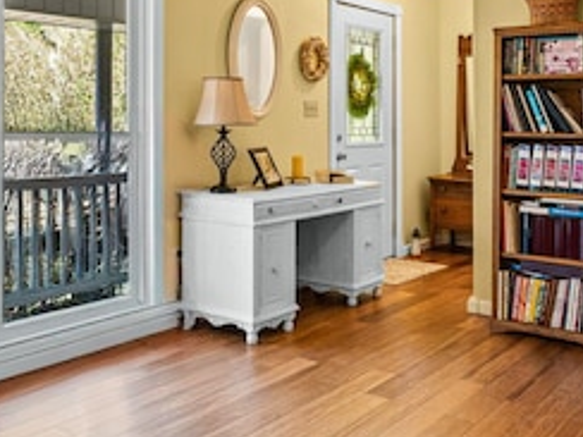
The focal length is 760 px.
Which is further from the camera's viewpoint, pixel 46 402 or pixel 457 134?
pixel 457 134

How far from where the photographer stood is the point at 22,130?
359cm

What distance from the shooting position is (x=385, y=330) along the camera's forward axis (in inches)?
172

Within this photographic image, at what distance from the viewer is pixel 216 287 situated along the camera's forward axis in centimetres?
425

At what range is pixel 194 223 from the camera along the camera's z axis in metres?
4.30

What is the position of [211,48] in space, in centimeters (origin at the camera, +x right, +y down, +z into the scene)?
(-48, -102, 443)

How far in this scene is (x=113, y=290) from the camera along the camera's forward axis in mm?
4156

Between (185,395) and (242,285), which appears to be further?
(242,285)

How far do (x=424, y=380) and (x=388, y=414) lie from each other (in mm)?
439

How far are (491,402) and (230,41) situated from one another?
2484 mm

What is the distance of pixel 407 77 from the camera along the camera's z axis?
625 centimetres

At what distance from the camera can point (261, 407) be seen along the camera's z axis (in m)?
3.25

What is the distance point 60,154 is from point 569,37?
8.81 feet

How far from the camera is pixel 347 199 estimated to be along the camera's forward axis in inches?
189

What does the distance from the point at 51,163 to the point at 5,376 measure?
100 centimetres

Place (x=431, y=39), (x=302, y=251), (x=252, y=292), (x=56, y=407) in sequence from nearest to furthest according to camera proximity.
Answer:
(x=56, y=407)
(x=252, y=292)
(x=302, y=251)
(x=431, y=39)

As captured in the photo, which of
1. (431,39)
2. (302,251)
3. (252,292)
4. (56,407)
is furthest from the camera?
(431,39)

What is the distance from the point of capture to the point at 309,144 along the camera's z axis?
5.34 metres

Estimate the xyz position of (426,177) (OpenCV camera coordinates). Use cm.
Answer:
(116, -38, 665)

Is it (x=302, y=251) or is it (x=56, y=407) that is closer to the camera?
(x=56, y=407)

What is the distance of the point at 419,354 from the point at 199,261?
127cm

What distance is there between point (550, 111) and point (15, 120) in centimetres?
271

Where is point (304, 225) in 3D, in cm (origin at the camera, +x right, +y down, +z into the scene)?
(8, 3, 517)
